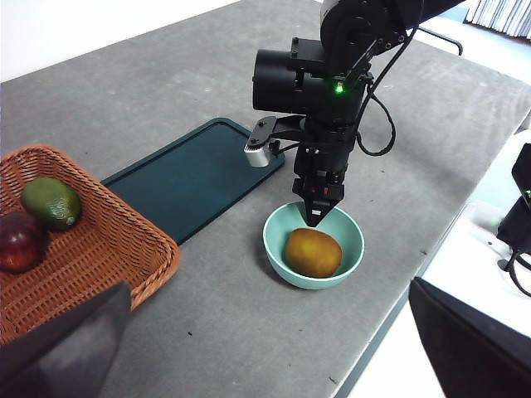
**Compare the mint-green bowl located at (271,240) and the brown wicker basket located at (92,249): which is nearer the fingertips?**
the mint-green bowl

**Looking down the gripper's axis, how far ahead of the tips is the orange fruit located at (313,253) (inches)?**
11.3in

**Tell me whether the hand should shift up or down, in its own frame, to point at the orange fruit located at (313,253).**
down

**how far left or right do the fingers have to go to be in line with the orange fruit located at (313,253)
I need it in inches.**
right by 1.9in

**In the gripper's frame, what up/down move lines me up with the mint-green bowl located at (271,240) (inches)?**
down by 5.6in

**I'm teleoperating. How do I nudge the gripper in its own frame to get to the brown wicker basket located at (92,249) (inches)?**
left by 8.7in, then down by 5.9in, then forward by 12.1in

